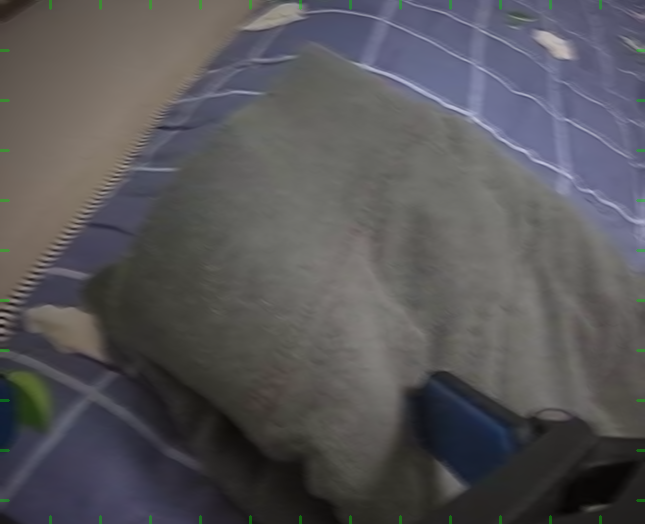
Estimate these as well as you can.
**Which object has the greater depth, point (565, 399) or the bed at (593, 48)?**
the bed at (593, 48)

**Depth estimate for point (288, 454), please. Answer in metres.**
about 0.144 meters

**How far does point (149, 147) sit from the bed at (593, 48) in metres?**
about 0.442 meters

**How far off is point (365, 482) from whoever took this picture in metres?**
about 0.141 meters

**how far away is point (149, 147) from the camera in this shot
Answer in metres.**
about 0.282 meters

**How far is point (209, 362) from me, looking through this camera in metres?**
about 0.150 meters

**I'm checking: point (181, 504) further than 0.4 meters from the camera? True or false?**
false

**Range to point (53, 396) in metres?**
about 0.166 meters

